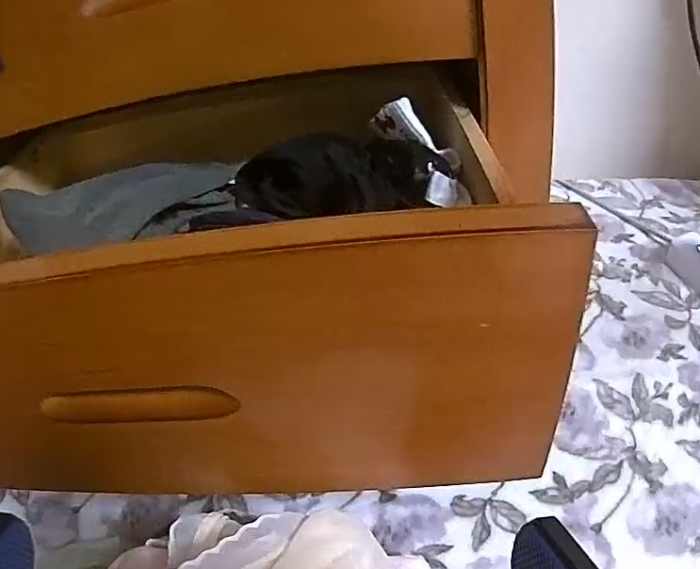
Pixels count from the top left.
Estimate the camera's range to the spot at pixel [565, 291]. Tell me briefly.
0.20 m from the camera.

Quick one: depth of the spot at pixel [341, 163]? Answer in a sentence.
It's roughly 0.38 m from the lens.

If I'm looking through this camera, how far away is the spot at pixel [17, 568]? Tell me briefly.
0.09 m from the camera.

